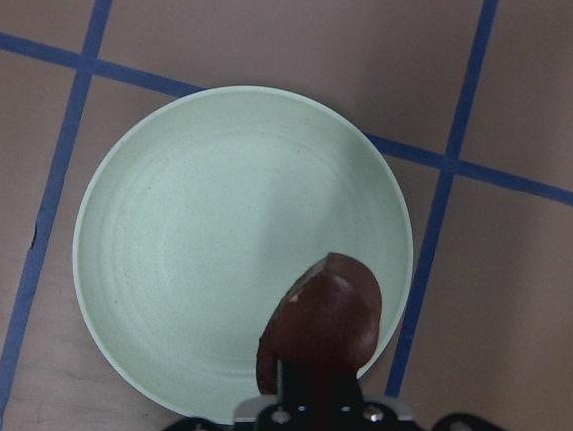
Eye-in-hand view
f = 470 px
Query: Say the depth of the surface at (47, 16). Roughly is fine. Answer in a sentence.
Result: From where the picture was taken, the surface at (47, 16) is about 28 centimetres away.
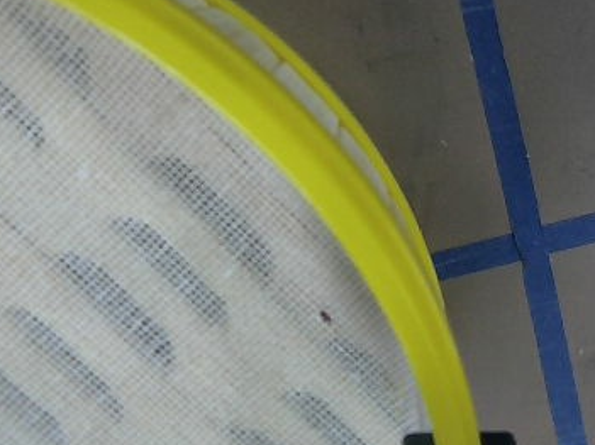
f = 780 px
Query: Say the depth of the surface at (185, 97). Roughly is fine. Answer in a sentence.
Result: From where the picture was taken, the surface at (185, 97) is about 14 centimetres away.
